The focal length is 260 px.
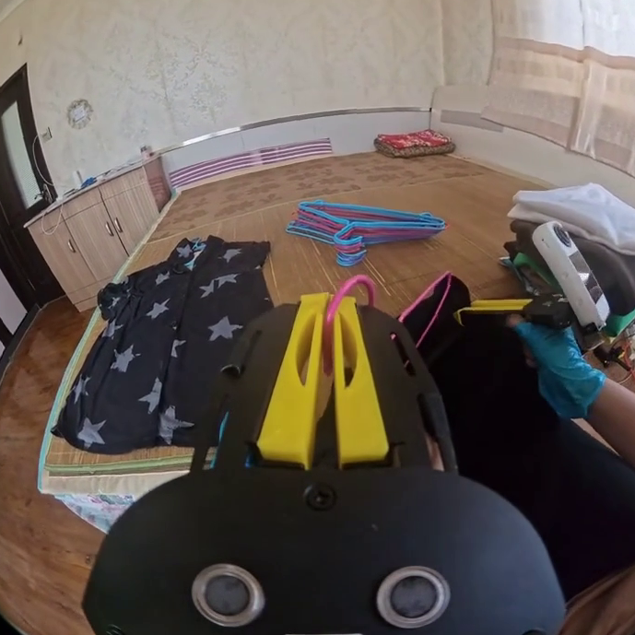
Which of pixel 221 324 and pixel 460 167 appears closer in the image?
pixel 221 324

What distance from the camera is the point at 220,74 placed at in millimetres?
1179

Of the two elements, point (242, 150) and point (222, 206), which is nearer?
point (222, 206)

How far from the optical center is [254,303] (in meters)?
0.56

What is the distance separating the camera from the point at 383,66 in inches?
52.43

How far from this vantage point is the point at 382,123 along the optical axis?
1632 mm

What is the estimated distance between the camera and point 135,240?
1414mm

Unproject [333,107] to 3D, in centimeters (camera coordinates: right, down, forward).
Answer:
(9.7, -151.6, 150.0)

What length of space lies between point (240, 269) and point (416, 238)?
48.2 centimetres

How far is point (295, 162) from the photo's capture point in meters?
1.69

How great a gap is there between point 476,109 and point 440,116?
381 mm

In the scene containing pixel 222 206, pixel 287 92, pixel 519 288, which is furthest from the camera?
pixel 287 92

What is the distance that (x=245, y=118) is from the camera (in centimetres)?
142.9

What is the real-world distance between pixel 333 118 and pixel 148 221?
1.47 metres

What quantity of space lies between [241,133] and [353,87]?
0.89m

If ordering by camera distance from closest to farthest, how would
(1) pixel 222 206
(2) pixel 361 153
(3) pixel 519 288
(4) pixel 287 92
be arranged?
(3) pixel 519 288 → (1) pixel 222 206 → (4) pixel 287 92 → (2) pixel 361 153

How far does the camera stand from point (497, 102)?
1.05m

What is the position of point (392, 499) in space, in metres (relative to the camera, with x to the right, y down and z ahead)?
(0.016, 0.040, 0.048)

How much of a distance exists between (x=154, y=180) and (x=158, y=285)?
1.15 m

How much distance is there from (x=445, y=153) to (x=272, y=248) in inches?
65.43

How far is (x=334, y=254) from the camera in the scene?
2.189ft

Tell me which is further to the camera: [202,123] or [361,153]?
[361,153]

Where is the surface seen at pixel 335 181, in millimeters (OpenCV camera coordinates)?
(90, -693, 1209)
